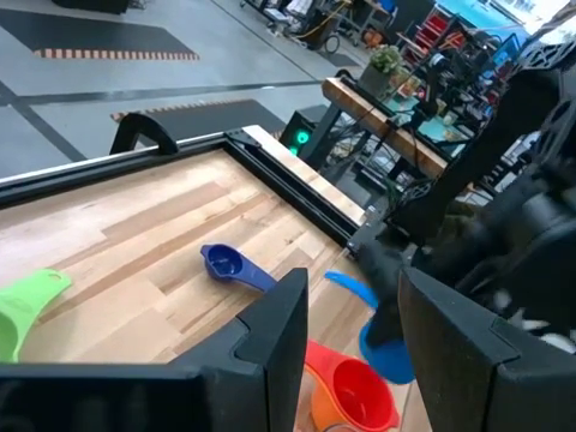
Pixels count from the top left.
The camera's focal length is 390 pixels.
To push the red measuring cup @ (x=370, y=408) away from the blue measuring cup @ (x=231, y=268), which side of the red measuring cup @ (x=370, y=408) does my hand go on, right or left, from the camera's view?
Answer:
left
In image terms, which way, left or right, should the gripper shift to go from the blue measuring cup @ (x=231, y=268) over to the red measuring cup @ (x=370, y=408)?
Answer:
right
